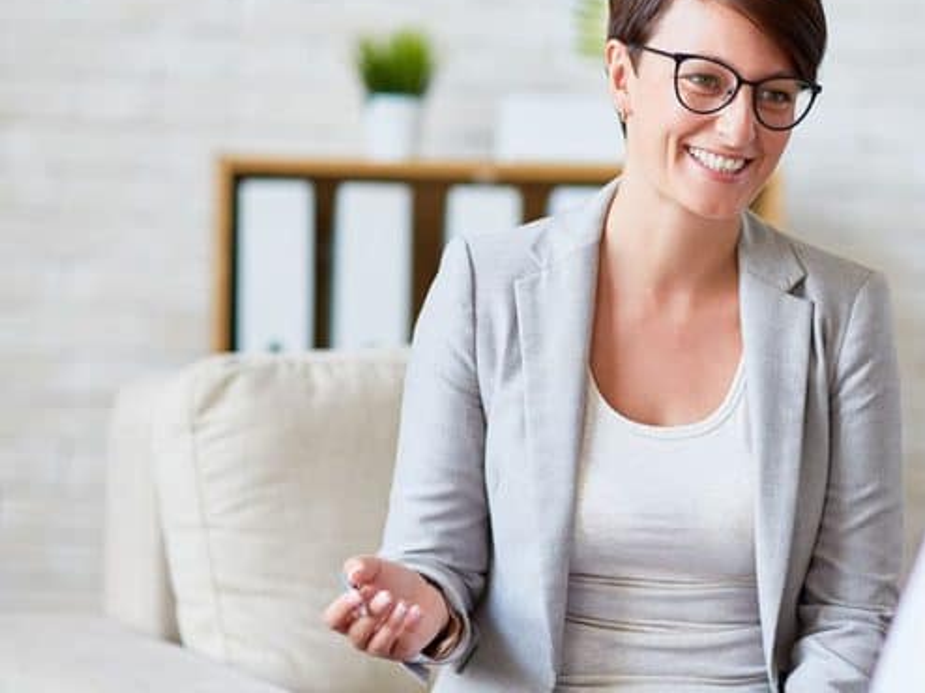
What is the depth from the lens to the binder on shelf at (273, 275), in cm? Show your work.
Edges: (273, 179), (273, 351)
True size across the view ≈ 28.1 cm
Size in the image = 351 - 179 = 172 px
Focal length ≈ 3280 px
Depth = focal length × true size / size in the image = 3280 × 28.1 / 172 = 535.9 cm
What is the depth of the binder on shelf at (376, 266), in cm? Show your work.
Edges: (371, 183), (371, 348)
True size across the view ≈ 27.0 cm
Size in the image = 348 - 183 = 165 px
Depth = focal length × true size / size in the image = 3280 × 27.0 / 165 = 536.7 cm
